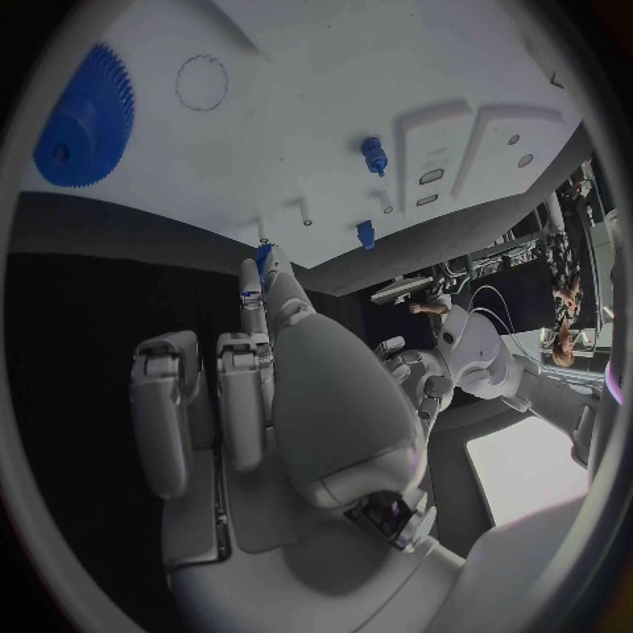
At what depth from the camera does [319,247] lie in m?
0.237

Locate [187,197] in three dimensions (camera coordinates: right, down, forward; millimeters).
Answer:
(-86, -67, 95)

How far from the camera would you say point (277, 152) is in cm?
9.0

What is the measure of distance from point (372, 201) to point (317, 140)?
0.301 feet

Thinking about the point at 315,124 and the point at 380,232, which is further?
the point at 380,232

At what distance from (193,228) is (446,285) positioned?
1500mm

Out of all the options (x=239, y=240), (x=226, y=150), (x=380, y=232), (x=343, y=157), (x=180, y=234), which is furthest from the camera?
(x=380, y=232)

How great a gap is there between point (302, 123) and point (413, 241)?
0.298m

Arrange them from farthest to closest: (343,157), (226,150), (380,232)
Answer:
(380,232) → (343,157) → (226,150)

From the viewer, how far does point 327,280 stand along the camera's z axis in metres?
0.426

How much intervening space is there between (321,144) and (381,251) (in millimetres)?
257

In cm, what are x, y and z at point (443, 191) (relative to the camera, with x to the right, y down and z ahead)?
(13.6, -10.3, 13.4)

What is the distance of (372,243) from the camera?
0.628 ft

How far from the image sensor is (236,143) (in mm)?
75

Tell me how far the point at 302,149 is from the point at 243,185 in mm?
45

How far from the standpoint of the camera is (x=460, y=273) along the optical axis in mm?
852

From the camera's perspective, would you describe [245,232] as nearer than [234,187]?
No

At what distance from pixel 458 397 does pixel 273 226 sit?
354.9cm

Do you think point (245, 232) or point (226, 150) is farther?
point (245, 232)

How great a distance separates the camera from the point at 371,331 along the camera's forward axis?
269.6cm

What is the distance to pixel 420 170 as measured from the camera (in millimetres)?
109

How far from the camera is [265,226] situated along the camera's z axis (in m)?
0.143

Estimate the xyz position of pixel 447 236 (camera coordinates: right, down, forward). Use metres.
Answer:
(0.282, -0.133, 0.289)
